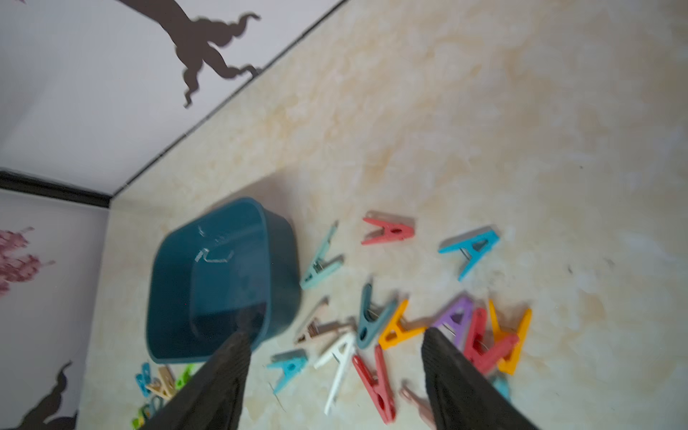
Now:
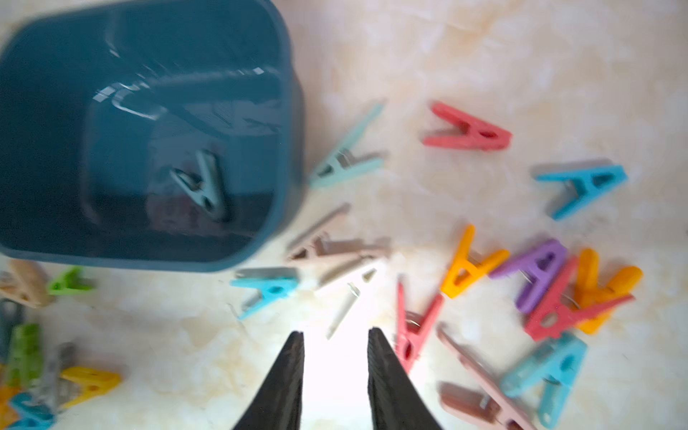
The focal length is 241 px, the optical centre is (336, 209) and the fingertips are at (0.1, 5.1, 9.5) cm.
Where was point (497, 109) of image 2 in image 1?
[405, 209]
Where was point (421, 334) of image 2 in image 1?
[381, 387]
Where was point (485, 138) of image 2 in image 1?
[394, 234]
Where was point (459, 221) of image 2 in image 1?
[397, 294]
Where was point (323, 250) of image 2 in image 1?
[315, 332]
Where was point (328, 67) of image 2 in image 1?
[305, 209]
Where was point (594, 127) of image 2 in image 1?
[471, 204]
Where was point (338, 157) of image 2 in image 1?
[314, 266]
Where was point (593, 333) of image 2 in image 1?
[514, 373]
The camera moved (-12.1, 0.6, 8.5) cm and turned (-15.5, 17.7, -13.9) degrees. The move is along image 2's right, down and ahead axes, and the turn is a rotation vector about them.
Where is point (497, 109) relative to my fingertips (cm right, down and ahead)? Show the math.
Same point in image 1: (405, 209)
Lens distortion: small
Corrected for the turn = (405, 209) rotated by (15.5, -17.7, 13.9) degrees = (336, 151)
Disparity in x = 336 - 497 = -161 px
Pixels from centre = 336 - 336 = 0 px
Depth = (focal length * move right - pixels from centre * move ahead) / disparity = (241 * (-12.1) - 0 * 8.5) / (-161) = (-2916.1 - 0) / (-161) = -2916.1 / (-161) = 18.1 cm
Right of the camera ≈ 12.1 cm
Down from the camera ≈ -7.0 cm
Offset = (right, down, depth) - fingertips = (12.1, -7.0, 18.1) - (0.1, 5.1, 9.5) = (12.0, -12.1, 8.6) cm
Would closing now pinch that exact spot? no
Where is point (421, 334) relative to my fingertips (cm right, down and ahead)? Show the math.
Same point in image 1: (381, 387)
Lens distortion: small
Corrected for the turn = (381, 387) rotated by (15.5, -17.7, 13.9) degrees = (274, 299)
Disparity in x = 274 - 421 = -147 px
Pixels from centre = 274 - 336 = -62 px
Depth = (focal length * move right - pixels from centre * move ahead) / disparity = (241 * (-12.1) - (-62) * 8.5) / (-147) = (-2916.1 - (-527)) / (-147) = -2389.1 / (-147) = 16.3 cm
Right of the camera ≈ 5.7 cm
Down from the camera ≈ 7.9 cm
Offset = (right, down, depth) - fingertips = (5.7, 7.9, 16.3) - (0.1, 5.1, 9.5) = (5.6, 2.8, 6.8) cm
Would closing now pinch that exact spot? no
